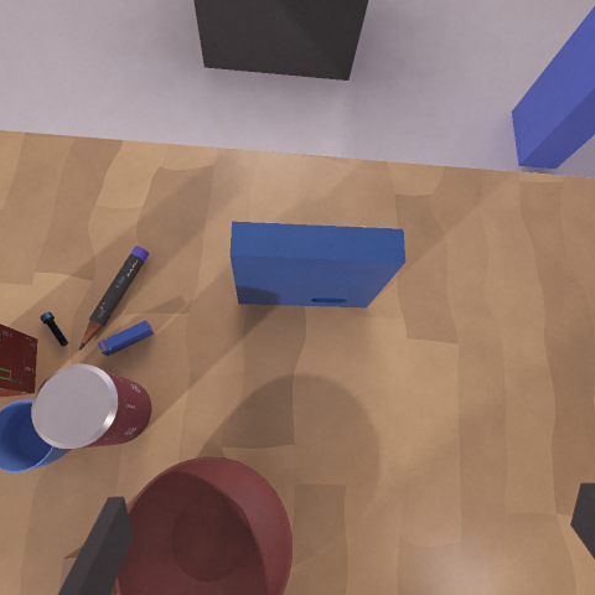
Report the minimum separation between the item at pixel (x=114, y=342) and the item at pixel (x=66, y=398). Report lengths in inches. 1.1 inches
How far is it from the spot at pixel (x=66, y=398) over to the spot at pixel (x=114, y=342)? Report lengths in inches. 4.7 inches
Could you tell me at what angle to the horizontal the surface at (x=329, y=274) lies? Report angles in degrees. 90 deg
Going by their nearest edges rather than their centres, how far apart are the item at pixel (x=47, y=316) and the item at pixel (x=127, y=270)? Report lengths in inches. 0.6 inches
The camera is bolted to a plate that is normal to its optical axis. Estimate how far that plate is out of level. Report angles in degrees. 18 deg
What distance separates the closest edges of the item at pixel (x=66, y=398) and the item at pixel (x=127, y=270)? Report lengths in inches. 1.8 inches
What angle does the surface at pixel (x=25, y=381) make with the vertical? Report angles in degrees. 0 deg
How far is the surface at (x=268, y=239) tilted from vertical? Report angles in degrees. 90 deg
